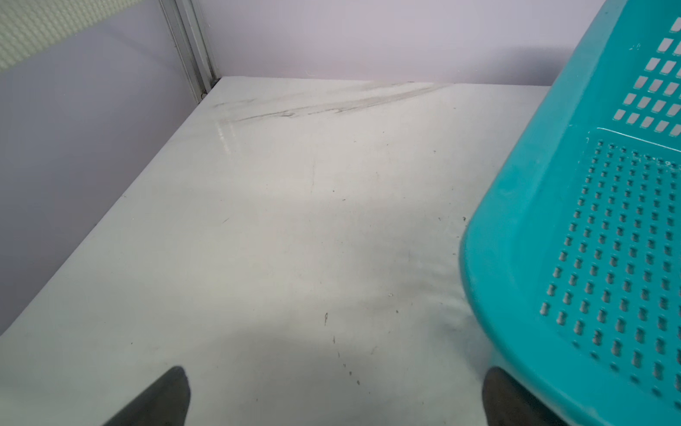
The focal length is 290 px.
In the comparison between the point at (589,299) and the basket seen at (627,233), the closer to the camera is the point at (589,299).
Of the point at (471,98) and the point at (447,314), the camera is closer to the point at (447,314).
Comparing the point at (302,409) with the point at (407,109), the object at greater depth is the point at (407,109).
